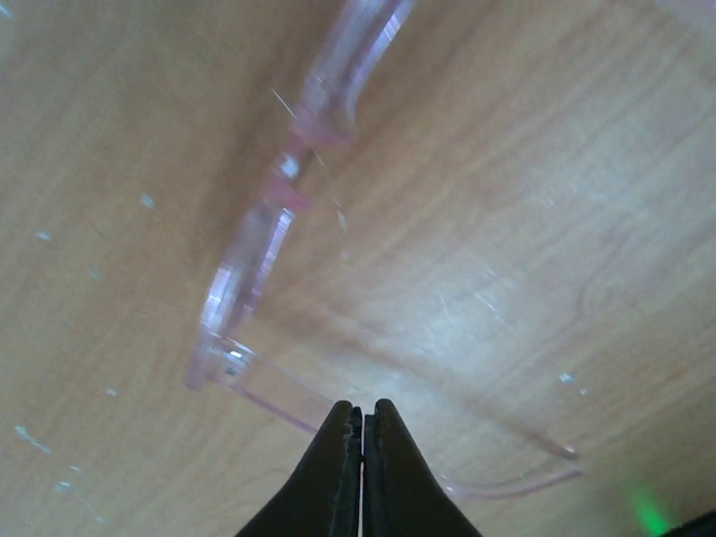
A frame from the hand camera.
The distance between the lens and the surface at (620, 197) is 5.2 inches.
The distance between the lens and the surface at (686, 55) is 4.5 inches.
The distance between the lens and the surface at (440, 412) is 6.9 inches.
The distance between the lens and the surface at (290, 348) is 6.8 inches.
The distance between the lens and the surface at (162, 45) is 5.1 inches.
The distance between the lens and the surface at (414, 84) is 4.9 inches.
